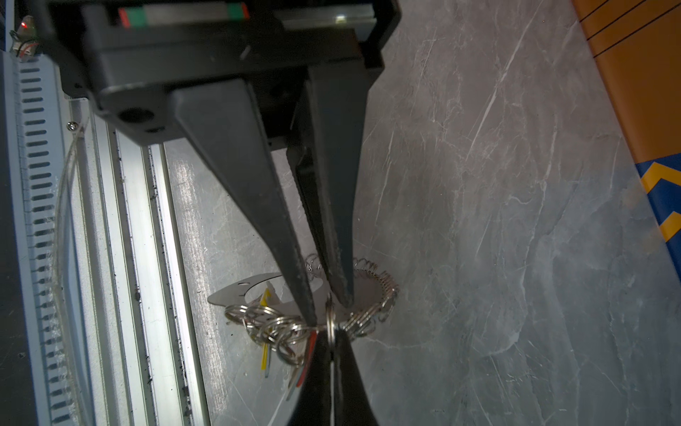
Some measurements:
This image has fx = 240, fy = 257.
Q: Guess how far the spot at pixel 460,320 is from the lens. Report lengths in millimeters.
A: The depth is 303 mm.
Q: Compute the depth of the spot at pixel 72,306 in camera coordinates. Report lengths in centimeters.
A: Somewhere near 23.0 cm.
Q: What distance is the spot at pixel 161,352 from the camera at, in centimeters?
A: 23.9 cm or so.
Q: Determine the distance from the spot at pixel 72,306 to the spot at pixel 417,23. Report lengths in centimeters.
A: It's about 53.4 cm.
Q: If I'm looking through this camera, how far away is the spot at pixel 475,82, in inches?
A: Approximately 14.5 in.
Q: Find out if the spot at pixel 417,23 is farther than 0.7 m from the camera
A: no
